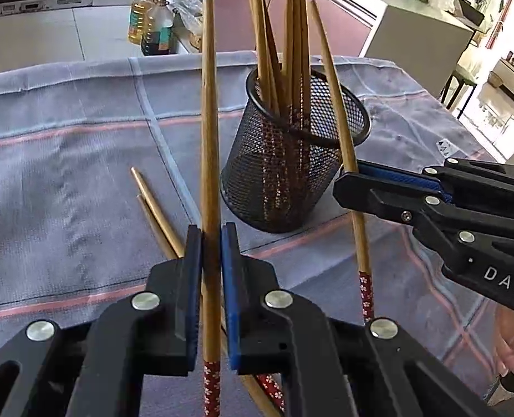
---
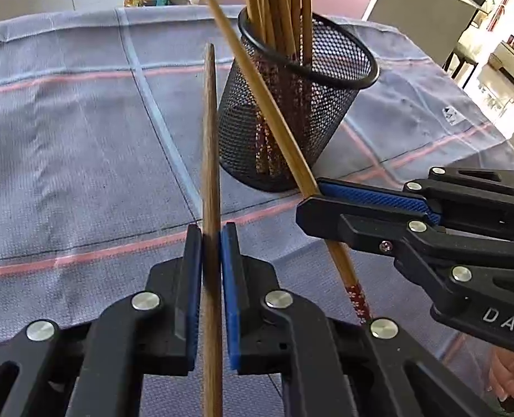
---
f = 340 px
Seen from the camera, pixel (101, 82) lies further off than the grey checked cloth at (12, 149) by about 5.5 cm.
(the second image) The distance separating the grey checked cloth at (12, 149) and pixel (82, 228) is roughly 7.4 cm.
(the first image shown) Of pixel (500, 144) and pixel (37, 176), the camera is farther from pixel (500, 144).
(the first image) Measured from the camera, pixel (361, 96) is 44.4 cm away.
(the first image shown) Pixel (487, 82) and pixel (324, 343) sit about 489.6 cm from each other.
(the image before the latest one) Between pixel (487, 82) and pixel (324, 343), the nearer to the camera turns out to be pixel (324, 343).
